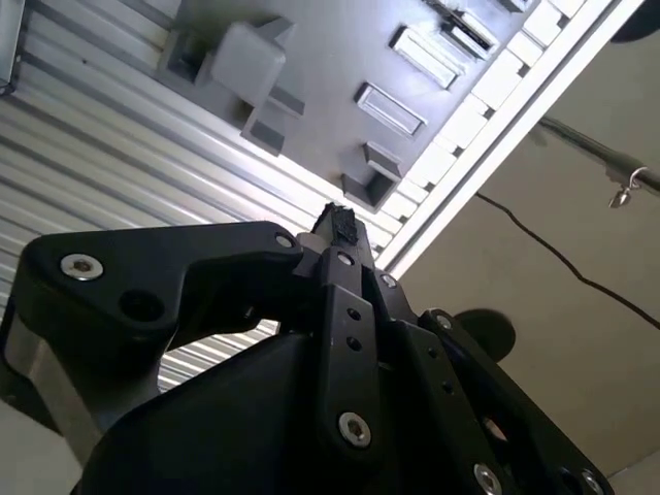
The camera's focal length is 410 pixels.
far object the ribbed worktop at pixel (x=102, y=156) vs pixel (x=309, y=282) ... The ribbed worktop at pixel (x=102, y=156).
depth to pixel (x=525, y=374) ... 67 in.
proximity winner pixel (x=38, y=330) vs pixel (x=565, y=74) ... Pixel (x=38, y=330).
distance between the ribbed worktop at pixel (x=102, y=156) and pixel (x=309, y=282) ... 13 in.
